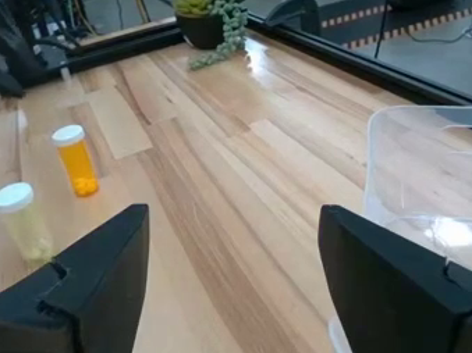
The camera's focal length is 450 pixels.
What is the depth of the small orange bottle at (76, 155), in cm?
40.1
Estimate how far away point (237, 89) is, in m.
0.552
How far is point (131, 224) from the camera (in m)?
0.091
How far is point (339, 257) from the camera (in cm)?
9.3
